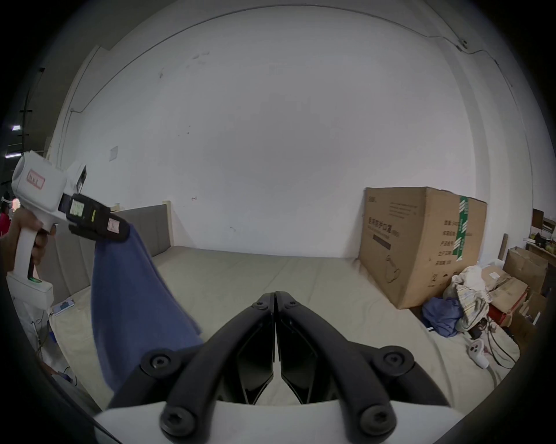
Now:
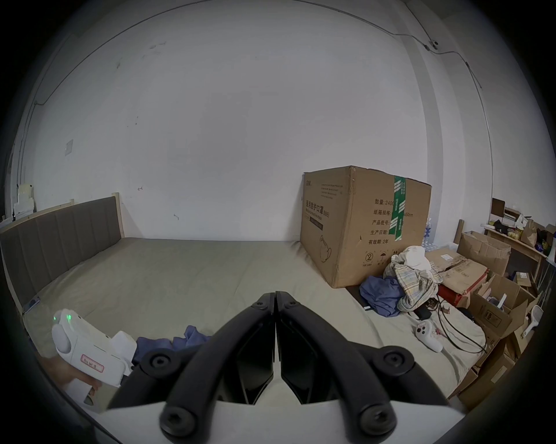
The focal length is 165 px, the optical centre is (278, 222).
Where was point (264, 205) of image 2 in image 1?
[325, 220]
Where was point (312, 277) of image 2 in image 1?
[378, 297]
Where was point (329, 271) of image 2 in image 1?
[395, 292]
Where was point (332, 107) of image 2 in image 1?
[388, 119]
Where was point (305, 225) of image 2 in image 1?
[366, 242]
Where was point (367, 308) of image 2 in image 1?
[430, 329]
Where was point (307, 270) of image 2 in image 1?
[372, 291]
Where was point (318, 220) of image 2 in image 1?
[384, 239]
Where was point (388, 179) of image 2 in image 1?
[455, 199]
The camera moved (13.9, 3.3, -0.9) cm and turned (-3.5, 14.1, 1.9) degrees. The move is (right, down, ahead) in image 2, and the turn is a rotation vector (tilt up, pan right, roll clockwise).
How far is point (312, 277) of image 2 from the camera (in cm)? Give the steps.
Match in image 1: (378, 297)
Lens distortion: too large to triangulate
Depth ≈ 72.8 cm
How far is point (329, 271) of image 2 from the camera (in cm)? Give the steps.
Match in image 1: (395, 292)
Lens distortion: too large to triangulate
Depth ≈ 69.2 cm
